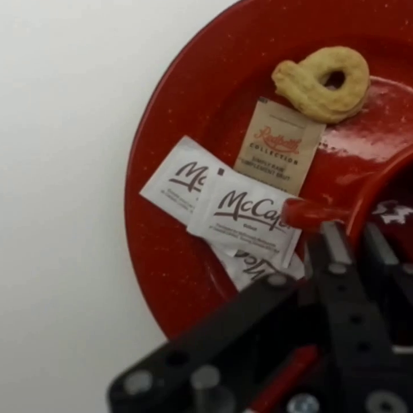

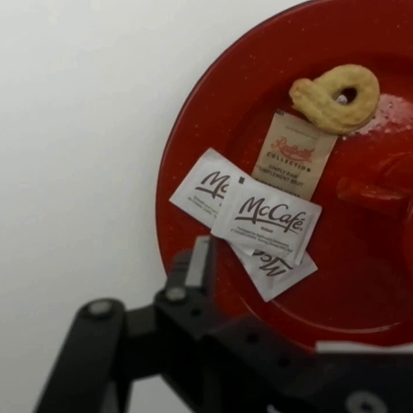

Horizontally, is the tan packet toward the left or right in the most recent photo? Right.
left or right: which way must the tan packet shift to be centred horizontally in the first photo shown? Left.
